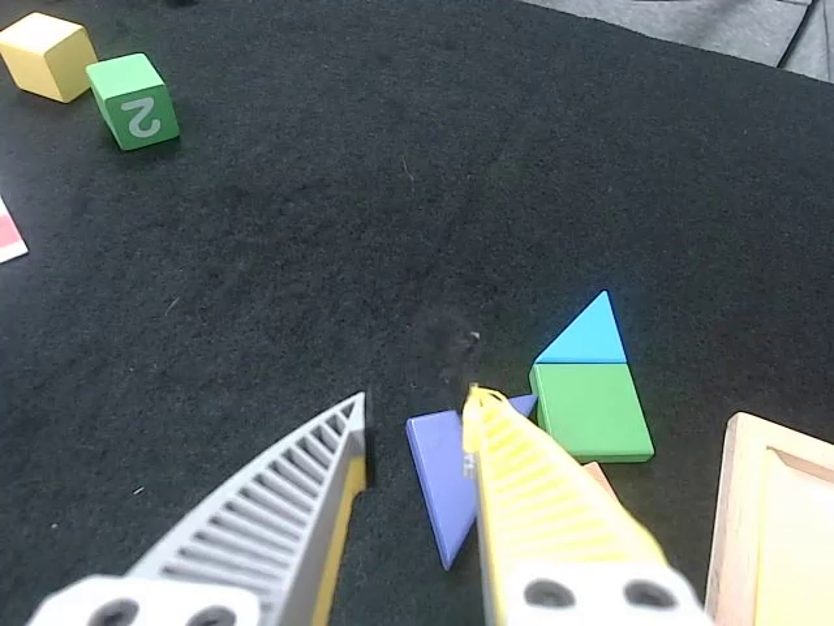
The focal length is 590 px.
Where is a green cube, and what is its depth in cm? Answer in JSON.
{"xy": [134, 116], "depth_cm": 26.2}
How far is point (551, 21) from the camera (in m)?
0.364
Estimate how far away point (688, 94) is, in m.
0.323
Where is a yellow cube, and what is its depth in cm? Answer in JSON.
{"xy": [48, 55], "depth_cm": 26.6}
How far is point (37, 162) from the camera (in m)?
0.262
